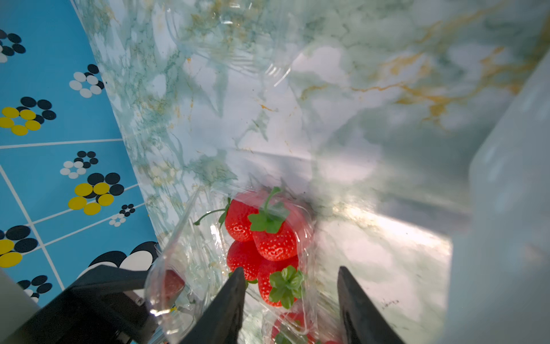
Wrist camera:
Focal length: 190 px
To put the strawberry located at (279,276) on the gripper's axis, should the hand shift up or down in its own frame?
For pointing at the strawberry located at (279,276), the required vertical shift in the tool frame is down.
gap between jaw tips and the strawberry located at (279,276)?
From the end effector fingertips to the strawberry located at (279,276) it is 4.4 cm.
